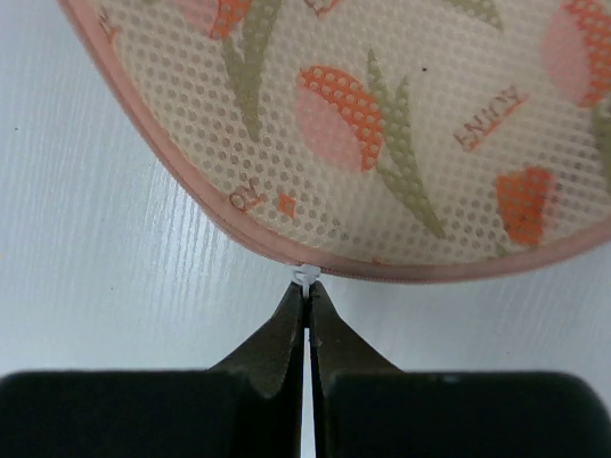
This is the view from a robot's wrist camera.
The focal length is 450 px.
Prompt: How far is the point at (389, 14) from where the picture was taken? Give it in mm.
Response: Close to 135 mm.

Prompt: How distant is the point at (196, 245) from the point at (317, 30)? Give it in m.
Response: Just about 0.099 m.

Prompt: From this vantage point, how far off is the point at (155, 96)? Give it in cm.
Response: About 13.0 cm from the camera.

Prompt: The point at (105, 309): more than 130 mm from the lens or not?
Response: Yes.

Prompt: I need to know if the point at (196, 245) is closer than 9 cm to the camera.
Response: No.

